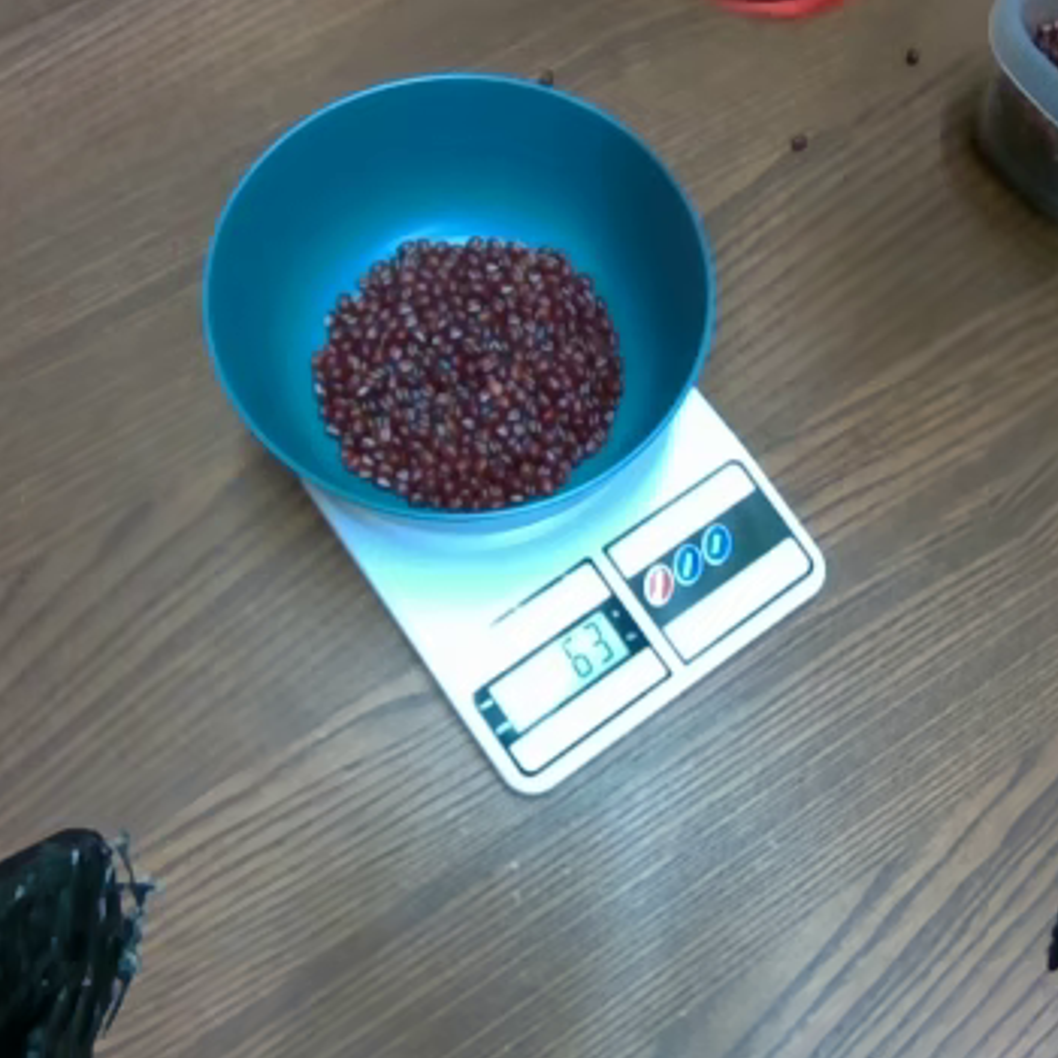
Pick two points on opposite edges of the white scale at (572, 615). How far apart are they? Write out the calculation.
Actual size ≈ 15.1 cm
Edge pixels: (418, 650), (735, 439)
Size in pixels = sqrt((735 - 418)^2 + (650 - 439)^2) = 381 px
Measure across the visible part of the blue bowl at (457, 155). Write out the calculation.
Actual size ≈ 16.8 cm
Edge pixels: (204, 297), (711, 297)
Size in pixels = 711 - 204 = 507 px
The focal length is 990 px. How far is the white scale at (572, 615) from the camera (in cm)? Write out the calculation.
Depth = focal length * actual size / size in pixels = 990 * 15.1 / 381 = 39.2 cm
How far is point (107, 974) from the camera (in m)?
0.094
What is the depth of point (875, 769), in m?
0.385
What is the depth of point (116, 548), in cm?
39.2
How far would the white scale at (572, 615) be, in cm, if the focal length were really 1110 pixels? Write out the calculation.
Depth = focal length * actual size / size in pixels = 1110 * 15.1 / 381 = 44.0 cm
